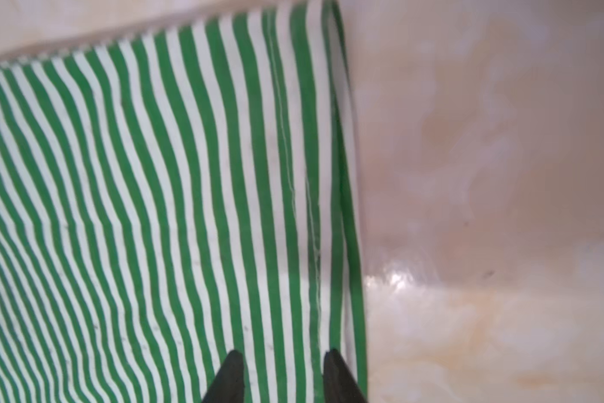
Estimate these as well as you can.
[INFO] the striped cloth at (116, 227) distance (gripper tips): 9.1 centimetres
